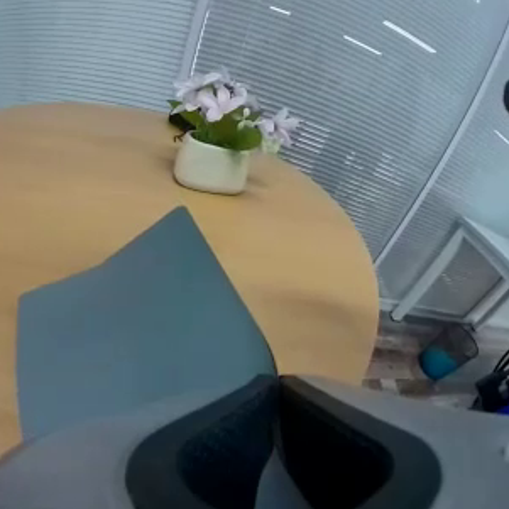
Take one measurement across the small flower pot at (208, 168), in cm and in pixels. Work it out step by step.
Physical size ≈ 11.9 cm
Edge pixels: (176, 157), (246, 177)
Apparent size = √((246 - 176)² + (177 - 157)²) = 73 px
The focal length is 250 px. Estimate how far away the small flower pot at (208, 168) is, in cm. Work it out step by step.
Depth = focal length × physical size / apparent size = 250 × 11.9 / 73 = 40.8 cm
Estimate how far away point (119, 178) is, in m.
0.356
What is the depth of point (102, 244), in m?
0.242
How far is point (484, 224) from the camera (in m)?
1.198
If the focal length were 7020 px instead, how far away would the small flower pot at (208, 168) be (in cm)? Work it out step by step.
Depth = focal length × physical size / apparent size = 7020 × 11.9 / 73 = 1144.4 cm
